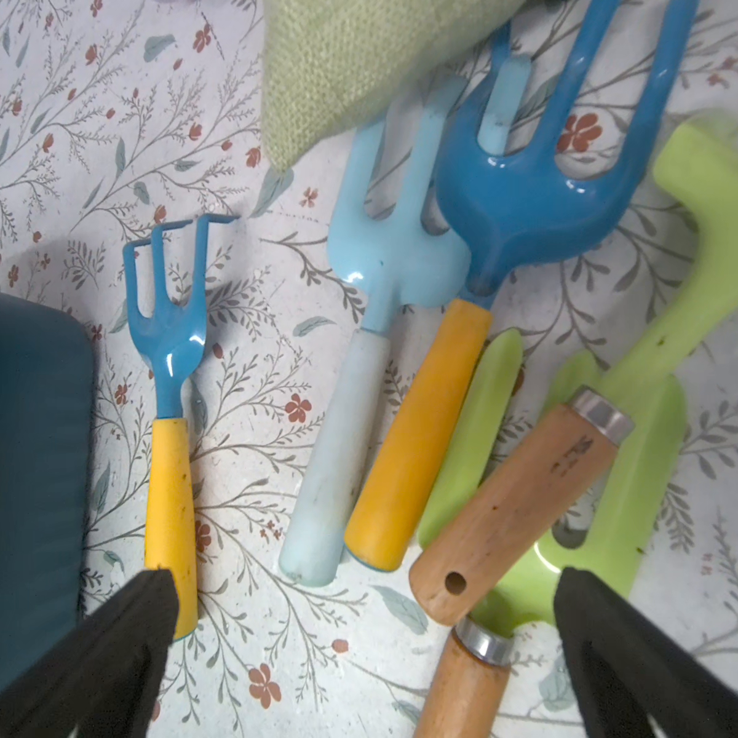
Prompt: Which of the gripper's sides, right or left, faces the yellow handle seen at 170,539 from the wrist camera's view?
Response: Left.

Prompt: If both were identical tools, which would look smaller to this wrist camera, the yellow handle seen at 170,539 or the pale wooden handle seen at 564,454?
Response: The yellow handle.

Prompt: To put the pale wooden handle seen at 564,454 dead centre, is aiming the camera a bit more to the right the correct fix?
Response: Yes.

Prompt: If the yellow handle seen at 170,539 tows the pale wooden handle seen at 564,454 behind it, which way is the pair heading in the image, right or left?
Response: Left.

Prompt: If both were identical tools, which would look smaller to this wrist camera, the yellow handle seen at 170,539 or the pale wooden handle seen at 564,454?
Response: The yellow handle.

